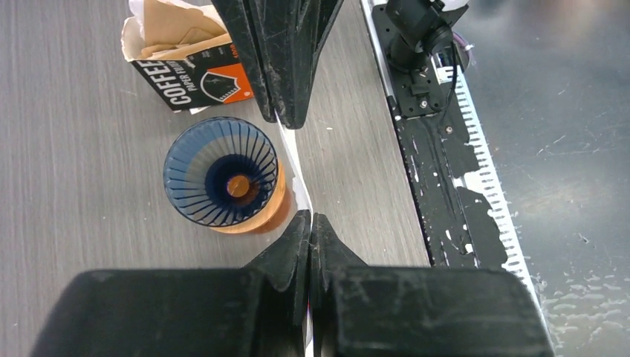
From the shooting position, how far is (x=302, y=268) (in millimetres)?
87

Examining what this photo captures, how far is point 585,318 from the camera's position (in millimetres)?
432

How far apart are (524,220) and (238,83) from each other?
0.452 m

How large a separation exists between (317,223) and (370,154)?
0.366 meters

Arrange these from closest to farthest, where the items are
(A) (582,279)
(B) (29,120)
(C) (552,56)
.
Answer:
(A) (582,279)
(B) (29,120)
(C) (552,56)

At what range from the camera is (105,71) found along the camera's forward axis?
1.624ft

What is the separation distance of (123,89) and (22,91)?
0.151 m

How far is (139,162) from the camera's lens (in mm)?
465

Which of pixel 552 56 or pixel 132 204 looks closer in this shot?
pixel 132 204

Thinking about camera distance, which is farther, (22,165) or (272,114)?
(22,165)

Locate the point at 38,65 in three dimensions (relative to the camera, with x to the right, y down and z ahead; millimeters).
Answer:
(-430, -180, 494)

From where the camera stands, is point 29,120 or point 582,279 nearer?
point 582,279

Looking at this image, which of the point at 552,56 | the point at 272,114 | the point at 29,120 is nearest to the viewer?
the point at 272,114

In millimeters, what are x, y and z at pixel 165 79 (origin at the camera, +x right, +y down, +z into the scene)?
(-189, -127, 404)

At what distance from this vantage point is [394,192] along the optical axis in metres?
0.466

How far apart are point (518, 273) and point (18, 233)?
697 mm

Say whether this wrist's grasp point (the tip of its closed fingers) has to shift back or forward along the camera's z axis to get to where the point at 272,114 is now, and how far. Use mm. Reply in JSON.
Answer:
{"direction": "back", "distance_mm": 30}

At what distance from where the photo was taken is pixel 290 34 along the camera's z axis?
91 mm

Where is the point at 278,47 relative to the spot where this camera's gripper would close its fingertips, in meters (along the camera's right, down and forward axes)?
(-0.008, -0.057, -0.055)

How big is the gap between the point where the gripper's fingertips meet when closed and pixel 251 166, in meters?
0.189

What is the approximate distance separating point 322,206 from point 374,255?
0.329ft

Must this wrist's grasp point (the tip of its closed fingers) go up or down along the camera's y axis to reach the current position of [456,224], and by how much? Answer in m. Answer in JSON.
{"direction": "down", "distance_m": 0.046}

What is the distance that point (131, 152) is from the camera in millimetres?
468

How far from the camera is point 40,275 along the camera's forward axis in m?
0.428

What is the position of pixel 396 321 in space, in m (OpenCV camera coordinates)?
(0.008, 0.014, 0.031)

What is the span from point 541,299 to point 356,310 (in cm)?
52.9

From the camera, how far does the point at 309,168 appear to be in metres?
0.471
